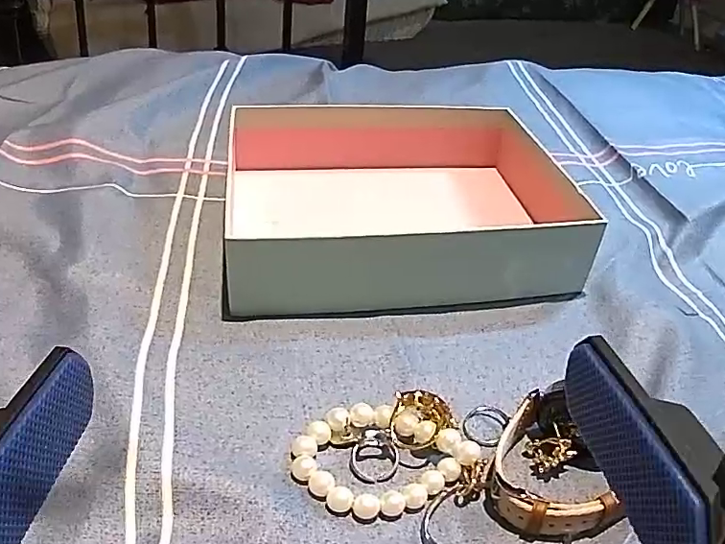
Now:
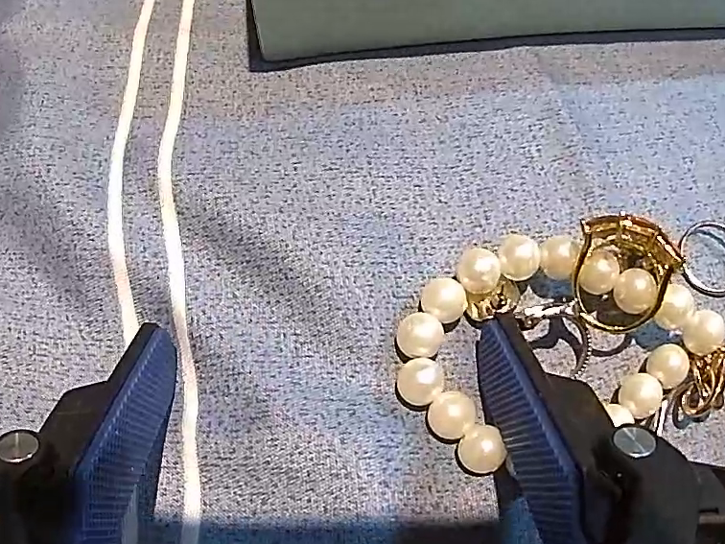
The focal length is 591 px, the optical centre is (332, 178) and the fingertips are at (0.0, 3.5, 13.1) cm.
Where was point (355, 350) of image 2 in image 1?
[265, 453]
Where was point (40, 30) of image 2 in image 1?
[96, 276]
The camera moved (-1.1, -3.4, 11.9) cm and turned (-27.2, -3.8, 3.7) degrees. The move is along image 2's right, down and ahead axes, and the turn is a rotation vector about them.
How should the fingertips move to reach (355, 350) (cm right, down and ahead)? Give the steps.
In image 1: (265, 453)
Lens distortion: too large to triangulate
Estimated depth ≈ 11.5 cm
Right of the camera = (x − centre x) × depth ÷ focal length = (355 − 332) × 11.5 ÷ 591 = 0.4 cm
Down from the camera = (y − centre y) × depth ÷ focal length = (350 − 178) × 11.5 ÷ 591 = 3.3 cm
Offset = (right, down, depth) − fingertips = (0.4, 3.3, 11.5) − (0.0, 3.5, 13.1) = (0.4, -0.2, -1.6) cm
Would the fingertips close on that exact spot? yes
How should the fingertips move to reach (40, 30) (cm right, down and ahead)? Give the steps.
In image 1: (96, 276)
Lens distortion: too large to triangulate
Estimated depth ≈ 17.3 cm
Right of the camera ≈ -9.6 cm
Down from the camera ≈ -4.9 cm
Offset = (right, down, depth) − fingertips = (-9.6, -4.9, 17.3) − (0.0, 3.5, 13.1) = (-9.6, -8.4, 4.2) cm
Would the fingertips close on that exact spot? no
